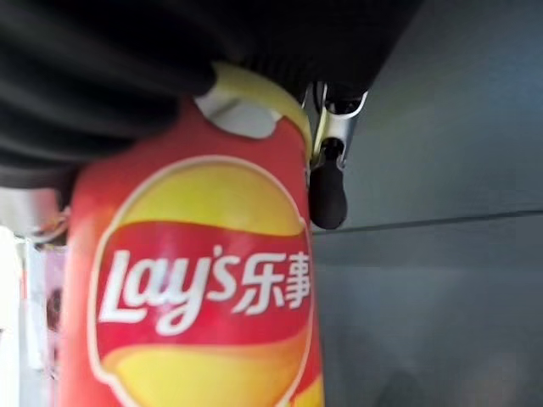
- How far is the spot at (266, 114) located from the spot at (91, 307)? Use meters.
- 0.060 meters
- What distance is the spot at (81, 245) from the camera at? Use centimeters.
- 6.1 centimeters
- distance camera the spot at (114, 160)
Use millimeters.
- 60 millimeters
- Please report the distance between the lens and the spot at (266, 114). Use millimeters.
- 68 millimeters
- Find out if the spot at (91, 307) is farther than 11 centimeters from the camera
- nope
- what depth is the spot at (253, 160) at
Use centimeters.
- 6.5 centimeters
